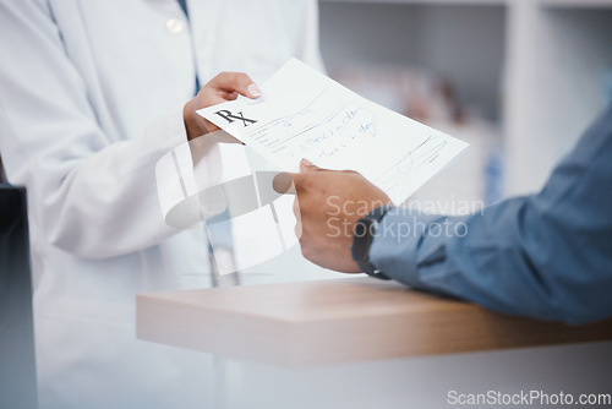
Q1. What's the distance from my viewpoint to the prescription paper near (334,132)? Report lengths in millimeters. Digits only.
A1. 1034

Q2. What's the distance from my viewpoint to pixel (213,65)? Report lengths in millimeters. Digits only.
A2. 1294

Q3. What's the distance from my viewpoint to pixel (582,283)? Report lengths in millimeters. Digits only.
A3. 888

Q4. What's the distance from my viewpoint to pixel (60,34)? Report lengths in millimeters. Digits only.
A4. 1250

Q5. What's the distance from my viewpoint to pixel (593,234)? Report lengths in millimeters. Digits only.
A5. 880

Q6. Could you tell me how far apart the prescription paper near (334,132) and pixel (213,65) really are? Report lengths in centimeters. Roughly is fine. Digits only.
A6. 31

